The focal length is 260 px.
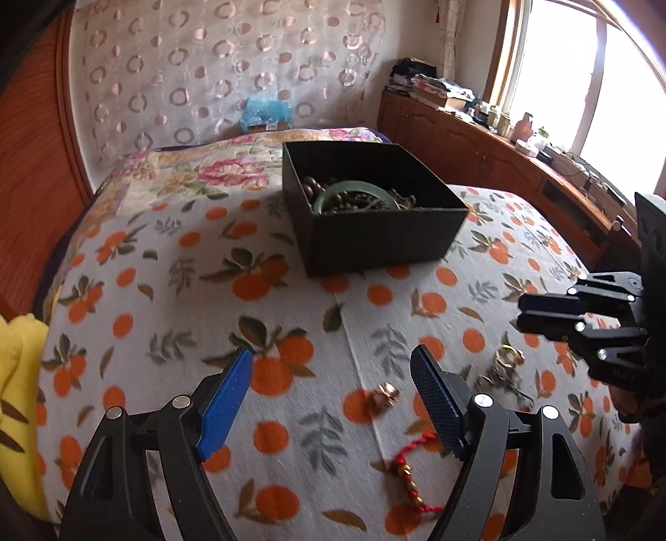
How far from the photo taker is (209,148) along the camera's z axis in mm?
1009

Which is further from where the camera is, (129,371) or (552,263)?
(552,263)

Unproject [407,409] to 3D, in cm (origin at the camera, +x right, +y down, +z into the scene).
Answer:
(4.4, 7.4, 13.2)

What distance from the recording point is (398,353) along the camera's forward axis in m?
0.156

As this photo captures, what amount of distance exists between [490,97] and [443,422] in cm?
211.9

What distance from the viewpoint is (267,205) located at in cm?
23.6

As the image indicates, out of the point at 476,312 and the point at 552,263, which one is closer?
the point at 476,312

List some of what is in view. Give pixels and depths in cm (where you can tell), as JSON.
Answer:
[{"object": "wooden sideboard", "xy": [500, 162], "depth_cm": 106.1}, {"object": "bed", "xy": [167, 258], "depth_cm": 18.1}, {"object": "green bangle", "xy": [354, 196]}, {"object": "yellow cloth", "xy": [21, 400]}, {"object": "floral quilt", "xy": [200, 171], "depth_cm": 87.3}, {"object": "black open box", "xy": [375, 233], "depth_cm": 16.6}]

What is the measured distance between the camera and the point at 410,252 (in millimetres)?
193

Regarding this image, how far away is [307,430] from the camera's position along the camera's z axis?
0.120 m

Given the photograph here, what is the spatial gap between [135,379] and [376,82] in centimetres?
234.3

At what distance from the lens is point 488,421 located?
0.058m

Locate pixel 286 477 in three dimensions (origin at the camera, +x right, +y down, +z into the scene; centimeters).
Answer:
(-2.4, 9.9, 10.2)

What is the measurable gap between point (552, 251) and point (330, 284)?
33.6cm

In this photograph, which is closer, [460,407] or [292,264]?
[460,407]

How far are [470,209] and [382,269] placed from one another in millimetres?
189

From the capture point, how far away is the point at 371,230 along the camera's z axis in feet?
0.532

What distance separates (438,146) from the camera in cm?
142.9
